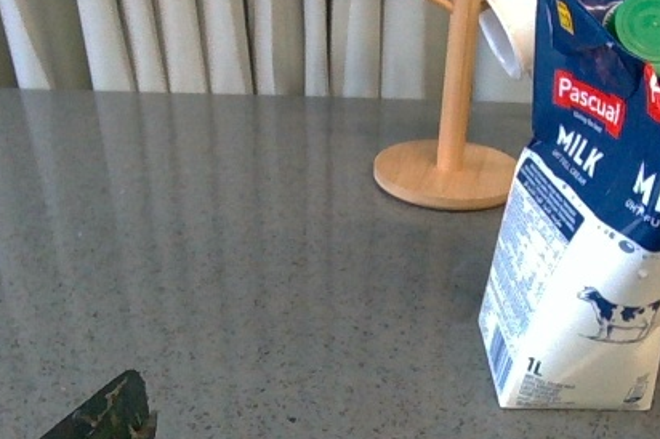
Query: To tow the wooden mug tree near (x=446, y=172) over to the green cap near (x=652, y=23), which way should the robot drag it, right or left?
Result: Right
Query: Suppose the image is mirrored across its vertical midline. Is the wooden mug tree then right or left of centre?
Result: Left
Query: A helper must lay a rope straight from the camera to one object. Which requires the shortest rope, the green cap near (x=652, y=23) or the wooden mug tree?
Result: The green cap
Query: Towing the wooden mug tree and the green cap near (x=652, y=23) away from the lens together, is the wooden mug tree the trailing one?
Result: No
